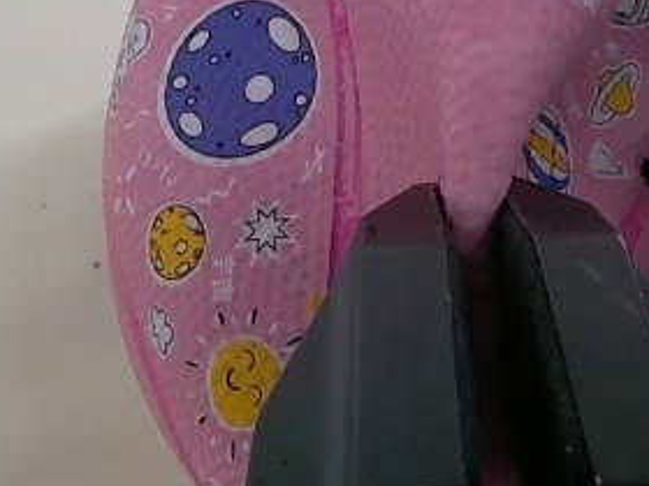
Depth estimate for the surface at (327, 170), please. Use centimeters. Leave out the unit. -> 11.6
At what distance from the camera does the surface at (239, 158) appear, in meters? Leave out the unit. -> 0.125
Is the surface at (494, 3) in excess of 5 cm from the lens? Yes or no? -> Yes.
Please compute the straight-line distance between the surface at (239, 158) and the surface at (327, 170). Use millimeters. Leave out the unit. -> 15
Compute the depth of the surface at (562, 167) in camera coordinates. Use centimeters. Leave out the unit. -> 13.2
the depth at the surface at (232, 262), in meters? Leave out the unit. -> 0.126
